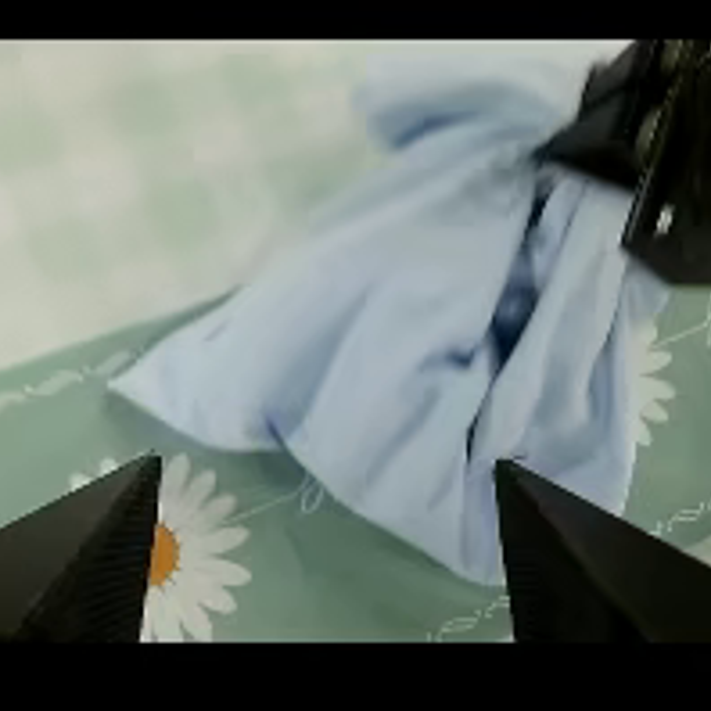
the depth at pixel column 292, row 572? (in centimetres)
About 50.9 cm.
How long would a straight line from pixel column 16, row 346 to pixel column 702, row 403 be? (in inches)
About 17.7 in.
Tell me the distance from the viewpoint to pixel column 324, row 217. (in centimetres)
About 56.0 cm.
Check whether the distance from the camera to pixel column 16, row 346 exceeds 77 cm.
No.
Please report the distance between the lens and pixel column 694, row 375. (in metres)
About 0.604 m.
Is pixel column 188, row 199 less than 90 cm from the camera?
Yes.
